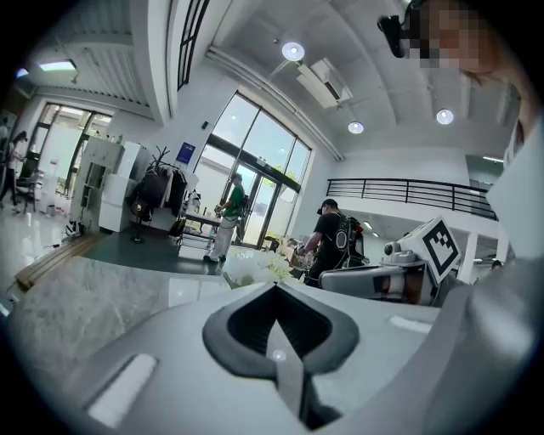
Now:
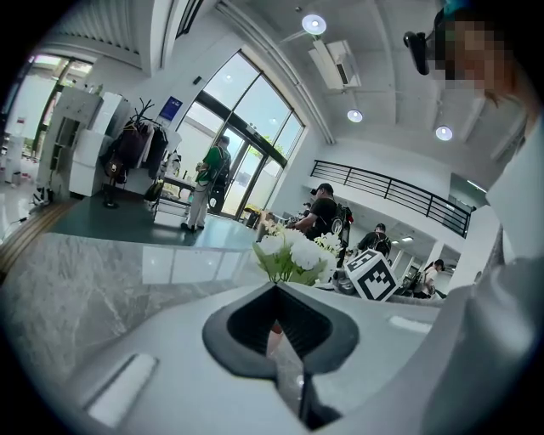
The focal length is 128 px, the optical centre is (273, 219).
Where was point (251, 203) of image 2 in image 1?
[271, 231]
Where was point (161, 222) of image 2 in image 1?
[186, 255]
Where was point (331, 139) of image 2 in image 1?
[339, 156]
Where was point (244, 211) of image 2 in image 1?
[265, 240]
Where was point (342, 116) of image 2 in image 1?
[345, 131]
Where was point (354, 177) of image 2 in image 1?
[371, 188]
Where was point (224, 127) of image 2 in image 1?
[236, 163]
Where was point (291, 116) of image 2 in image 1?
[297, 143]
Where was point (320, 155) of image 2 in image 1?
[332, 174]
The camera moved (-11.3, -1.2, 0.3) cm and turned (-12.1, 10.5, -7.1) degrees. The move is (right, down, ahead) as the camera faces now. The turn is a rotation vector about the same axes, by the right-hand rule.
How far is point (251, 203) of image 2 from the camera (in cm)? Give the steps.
In image 1: (271, 231)
Lens distortion: small
Without the rotation = (271, 231) rotated by (12.1, -10.5, 7.1) degrees = (247, 202)
Parallax in x = 247 - 251 = -4 px, too small to triangulate
Depth ≈ 414.9 cm
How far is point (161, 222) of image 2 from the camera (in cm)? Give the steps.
In image 1: (186, 255)
Lens distortion: too large to triangulate
Depth ≈ 173.8 cm
